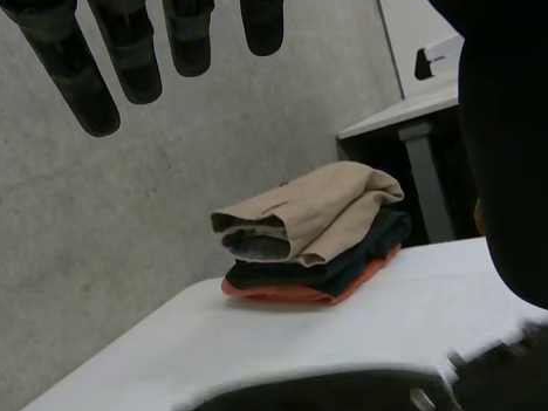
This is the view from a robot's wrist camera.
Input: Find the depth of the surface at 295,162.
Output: 1471 millimeters.
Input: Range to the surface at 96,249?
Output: 804 millimeters.
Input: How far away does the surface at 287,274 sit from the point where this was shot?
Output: 629 millimeters.
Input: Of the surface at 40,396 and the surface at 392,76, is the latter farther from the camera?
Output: Yes.
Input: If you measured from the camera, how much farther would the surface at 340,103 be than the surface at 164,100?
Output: 854 millimeters.
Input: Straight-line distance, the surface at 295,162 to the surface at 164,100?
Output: 551 millimeters.
